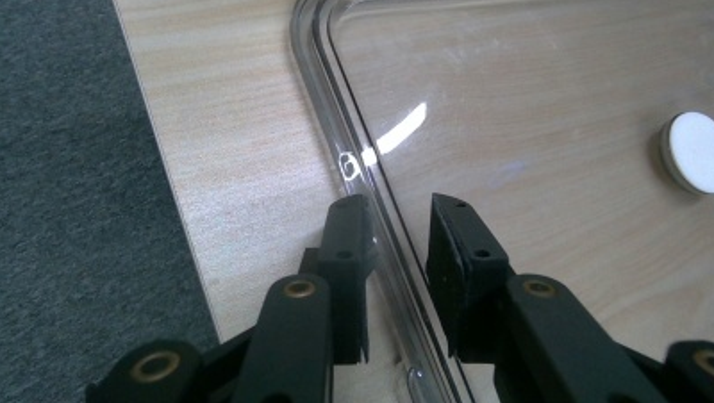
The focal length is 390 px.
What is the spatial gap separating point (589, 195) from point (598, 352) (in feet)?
0.35

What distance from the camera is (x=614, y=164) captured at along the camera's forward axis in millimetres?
152

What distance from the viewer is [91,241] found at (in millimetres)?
663

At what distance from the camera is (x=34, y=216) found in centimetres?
65.1

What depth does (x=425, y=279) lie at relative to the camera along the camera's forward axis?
3.81 inches

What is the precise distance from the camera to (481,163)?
0.434 feet

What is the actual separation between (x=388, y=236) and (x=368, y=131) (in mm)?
40

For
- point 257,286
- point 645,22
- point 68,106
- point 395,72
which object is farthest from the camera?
point 68,106

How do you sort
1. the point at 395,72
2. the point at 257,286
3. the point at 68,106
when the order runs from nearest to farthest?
the point at 257,286, the point at 395,72, the point at 68,106

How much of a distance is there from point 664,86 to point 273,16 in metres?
0.18

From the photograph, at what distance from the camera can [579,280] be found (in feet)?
0.41

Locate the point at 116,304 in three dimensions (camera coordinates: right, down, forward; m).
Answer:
(-0.404, 0.173, 0.650)

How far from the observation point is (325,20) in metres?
0.13

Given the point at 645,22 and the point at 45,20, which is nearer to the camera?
the point at 645,22

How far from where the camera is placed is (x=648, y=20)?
189 millimetres

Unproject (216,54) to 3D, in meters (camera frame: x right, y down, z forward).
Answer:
(-0.041, -0.043, 0.114)

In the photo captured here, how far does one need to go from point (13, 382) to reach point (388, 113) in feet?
2.53

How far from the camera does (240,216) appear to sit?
0.10 meters

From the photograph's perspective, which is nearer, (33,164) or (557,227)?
(557,227)

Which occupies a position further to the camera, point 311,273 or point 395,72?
point 395,72

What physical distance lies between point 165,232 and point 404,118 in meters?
0.68

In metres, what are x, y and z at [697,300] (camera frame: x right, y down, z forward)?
(0.130, 0.038, 0.145)

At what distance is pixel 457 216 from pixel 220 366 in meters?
0.06
